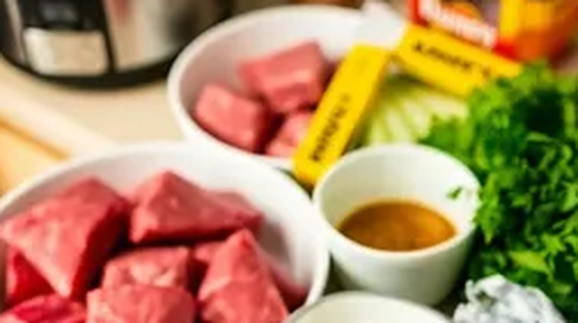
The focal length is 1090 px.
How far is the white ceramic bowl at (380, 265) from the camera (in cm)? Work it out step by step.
Opposite edges: (314, 202), (479, 202)
True span ≈ 13.8 cm
Span in the image = 479 - 314 = 165 px
Distance = focal length * true span / span in the image = 1090 * 13.8 / 165 = 91.2 cm
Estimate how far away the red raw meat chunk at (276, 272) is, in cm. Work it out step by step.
Opposite edges: (193, 258), (305, 290)
True span ≈ 9.6 cm
Span in the image = sqrt((305 - 193)^2 + (290 - 258)^2) = 116 px
Distance = focal length * true span / span in the image = 1090 * 9.6 / 116 = 90.2 cm
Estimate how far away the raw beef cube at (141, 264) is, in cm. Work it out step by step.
Opposite edges: (104, 267), (193, 267)
True span ≈ 7.1 cm
Span in the image = 193 - 104 = 89 px
Distance = focal length * true span / span in the image = 1090 * 7.1 / 89 = 87.0 cm
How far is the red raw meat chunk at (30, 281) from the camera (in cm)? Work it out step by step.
Opposite edges: (12, 248), (12, 307)
True span ≈ 4.8 cm
Span in the image = 307 - 248 = 59 px
Distance = focal length * true span / span in the image = 1090 * 4.8 / 59 = 88.7 cm
